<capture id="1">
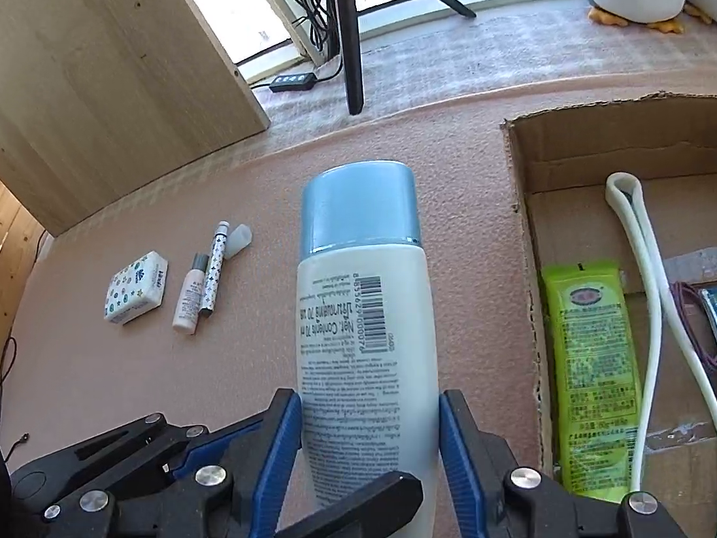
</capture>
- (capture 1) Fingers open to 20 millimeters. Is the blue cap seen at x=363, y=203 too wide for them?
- Yes.
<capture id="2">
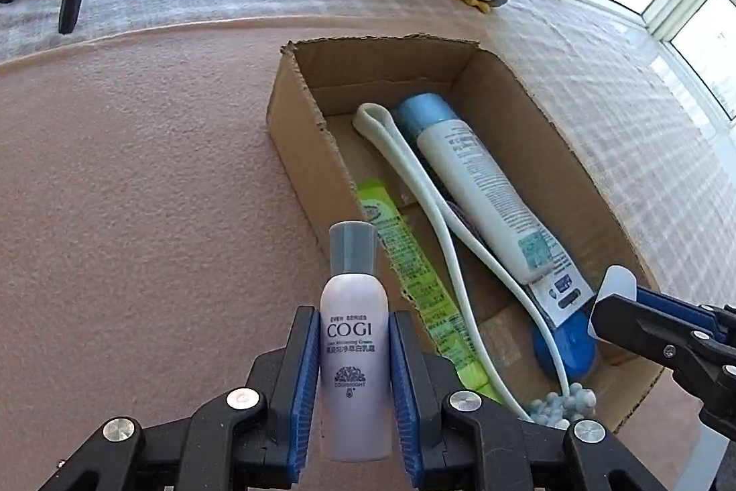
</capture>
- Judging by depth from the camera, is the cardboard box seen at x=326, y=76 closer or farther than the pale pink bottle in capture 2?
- Farther.
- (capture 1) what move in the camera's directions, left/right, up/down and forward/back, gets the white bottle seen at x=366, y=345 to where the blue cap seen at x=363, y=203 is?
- Left: 1 millimeter; up: 43 millimeters; forward: 10 millimeters.
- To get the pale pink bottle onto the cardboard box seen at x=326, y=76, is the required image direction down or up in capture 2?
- Up.
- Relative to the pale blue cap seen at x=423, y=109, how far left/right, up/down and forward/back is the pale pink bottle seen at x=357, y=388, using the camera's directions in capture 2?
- Left: 46 millimeters; down: 117 millimeters; back: 163 millimeters.
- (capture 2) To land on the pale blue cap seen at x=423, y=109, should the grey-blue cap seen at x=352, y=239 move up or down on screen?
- Up.
